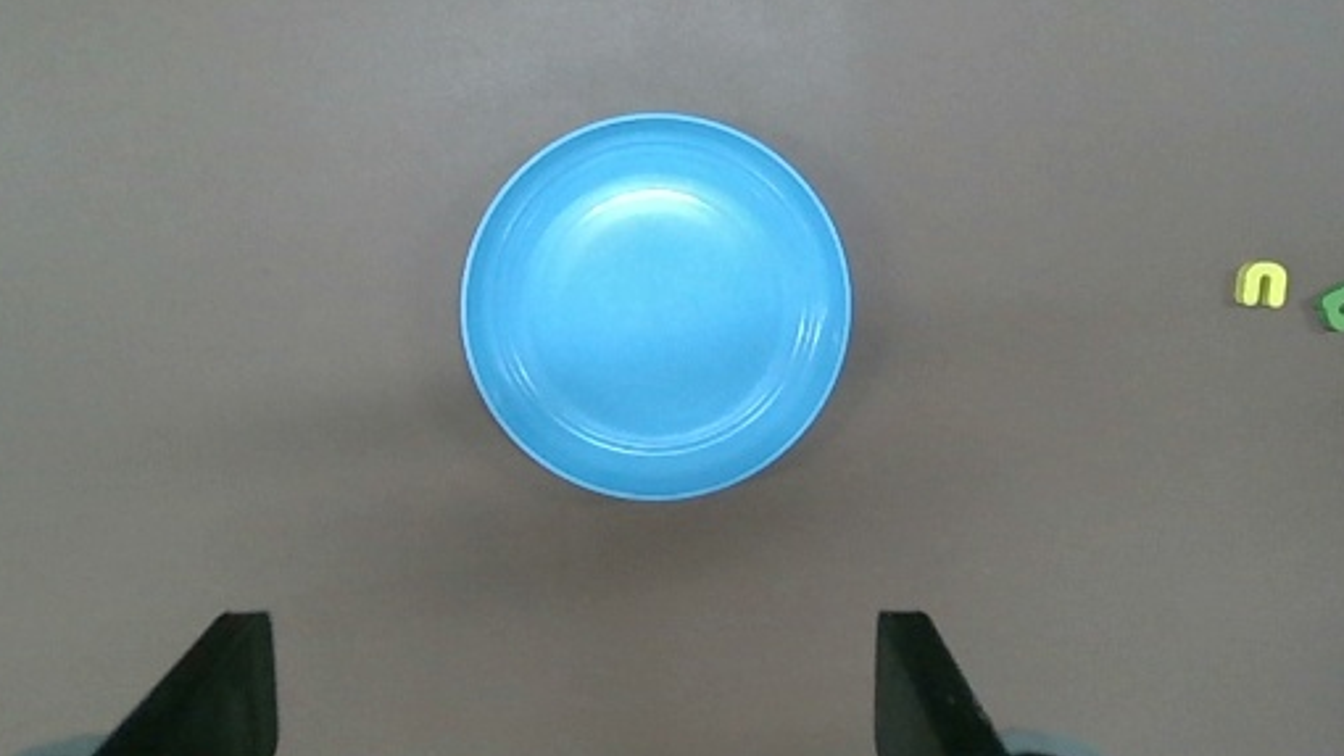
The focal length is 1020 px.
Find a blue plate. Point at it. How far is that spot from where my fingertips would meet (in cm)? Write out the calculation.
Where the fingertips would meet: pixel (579, 634), depth ≈ 16.4 cm
Blue plate: pixel (654, 296), depth ≈ 53.6 cm
Ahead = object depth − fingertip depth = 53.6 − 16.4 = 37.2 cm
Right of the fingertips ≈ 1.6 cm
Down from the fingertips ≈ -3.7 cm
Total distance = √(ahead² + right² + down²) = √(37.2² + 1.6² + (-3.7)²) = 37.4 cm
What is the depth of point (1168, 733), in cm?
56.8
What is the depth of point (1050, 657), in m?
0.56
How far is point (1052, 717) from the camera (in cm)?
56.5
